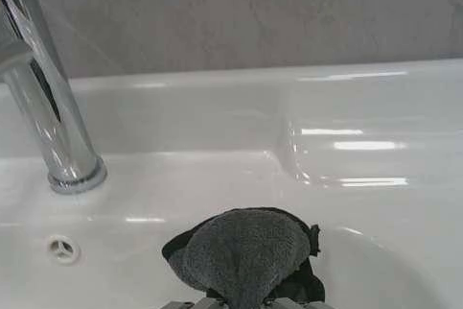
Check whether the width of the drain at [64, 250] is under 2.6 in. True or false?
True.
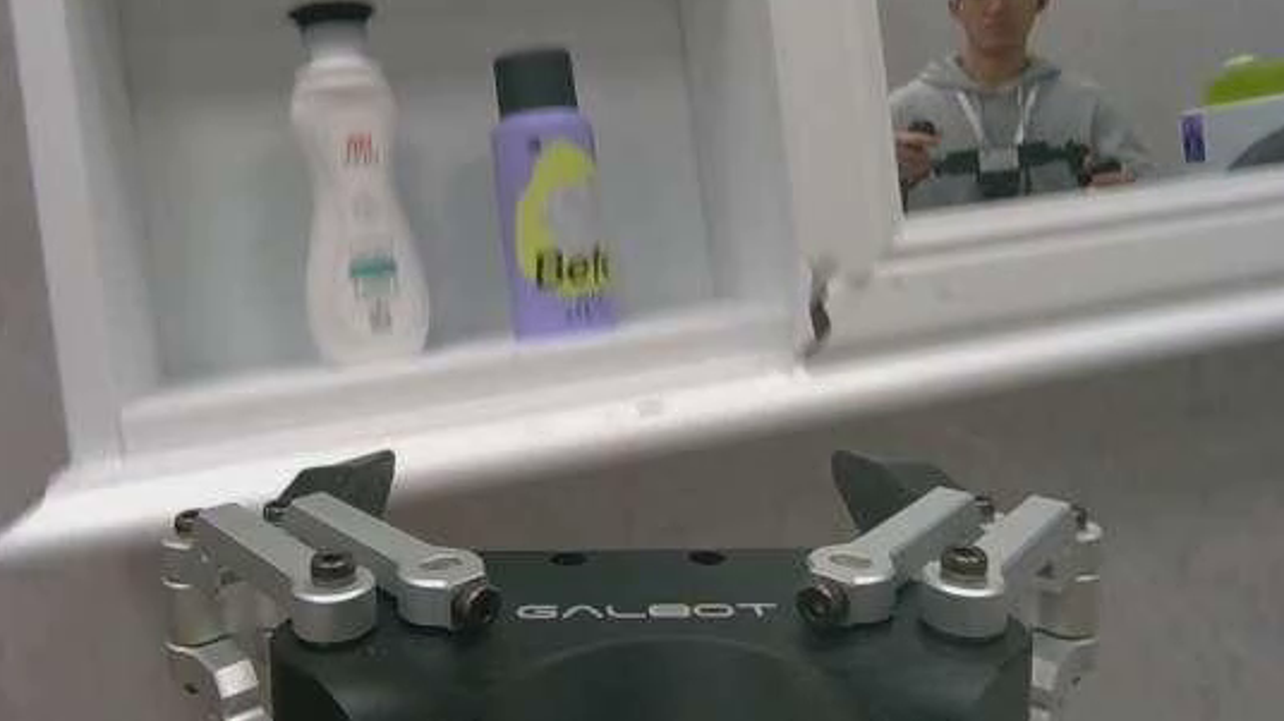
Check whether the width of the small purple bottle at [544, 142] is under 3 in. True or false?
True.
